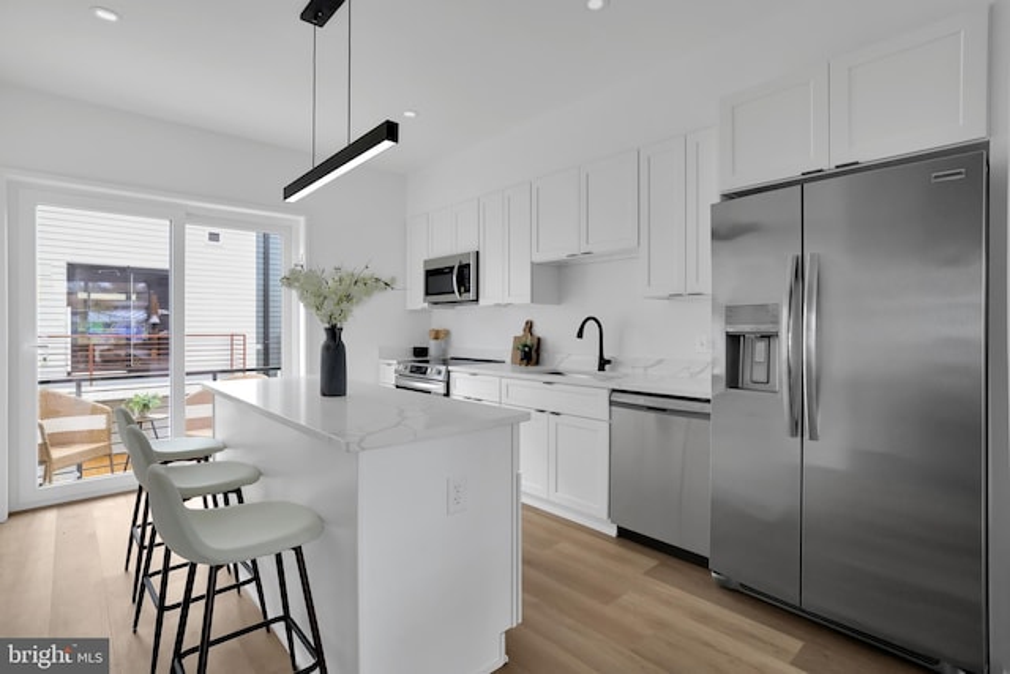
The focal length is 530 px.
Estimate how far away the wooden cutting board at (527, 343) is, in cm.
431.2
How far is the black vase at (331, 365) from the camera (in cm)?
242.6
